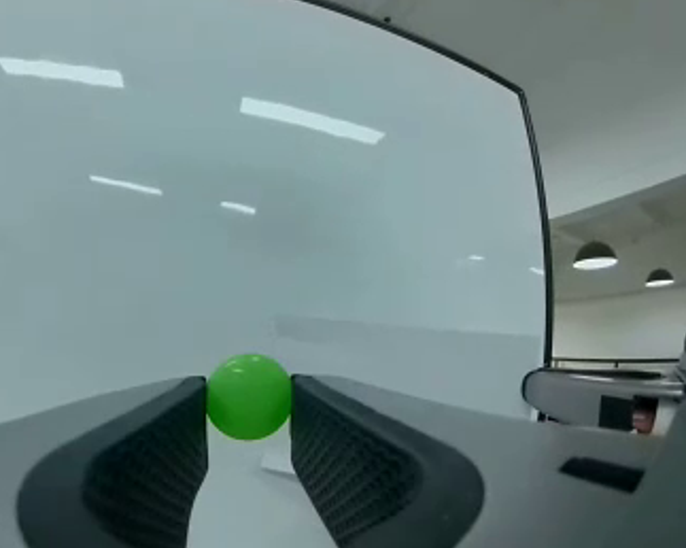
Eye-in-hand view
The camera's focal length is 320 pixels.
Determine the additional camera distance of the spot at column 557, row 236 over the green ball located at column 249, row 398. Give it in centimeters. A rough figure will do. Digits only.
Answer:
377
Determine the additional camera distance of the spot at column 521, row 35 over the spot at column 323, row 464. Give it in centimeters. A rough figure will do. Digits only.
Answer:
227
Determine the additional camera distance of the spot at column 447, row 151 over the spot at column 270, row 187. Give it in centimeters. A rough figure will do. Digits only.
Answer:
11
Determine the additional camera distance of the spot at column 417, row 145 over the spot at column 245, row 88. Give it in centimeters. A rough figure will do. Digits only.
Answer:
9
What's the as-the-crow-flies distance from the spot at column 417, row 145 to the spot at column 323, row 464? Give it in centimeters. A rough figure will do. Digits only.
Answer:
39
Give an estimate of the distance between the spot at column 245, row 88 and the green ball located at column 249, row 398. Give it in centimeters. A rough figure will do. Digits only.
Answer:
33
